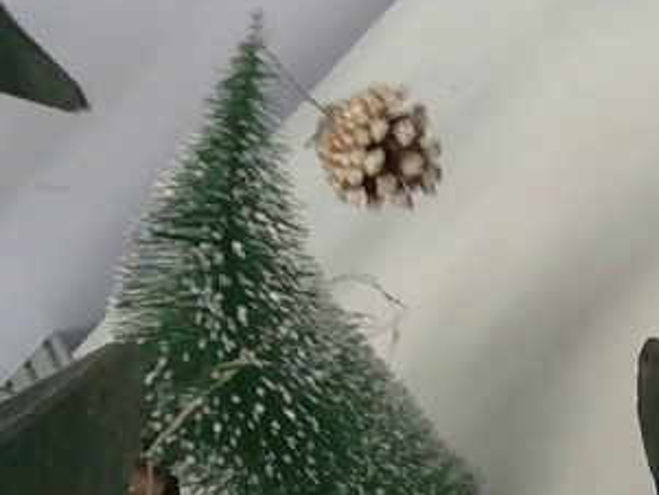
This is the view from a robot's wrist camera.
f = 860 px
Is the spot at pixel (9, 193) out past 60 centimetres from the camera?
Yes.

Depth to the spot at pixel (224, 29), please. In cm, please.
Roughly 89.3 centimetres.

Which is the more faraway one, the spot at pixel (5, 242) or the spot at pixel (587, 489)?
The spot at pixel (5, 242).

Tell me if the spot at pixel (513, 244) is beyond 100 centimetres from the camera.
No.

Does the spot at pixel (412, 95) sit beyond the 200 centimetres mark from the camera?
No.

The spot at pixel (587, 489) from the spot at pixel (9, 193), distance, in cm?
Roughly 61.8 centimetres.

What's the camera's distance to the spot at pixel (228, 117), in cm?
Roughly 25.4 centimetres.

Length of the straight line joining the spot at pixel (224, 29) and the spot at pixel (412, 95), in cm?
Roughly 21.2 centimetres.

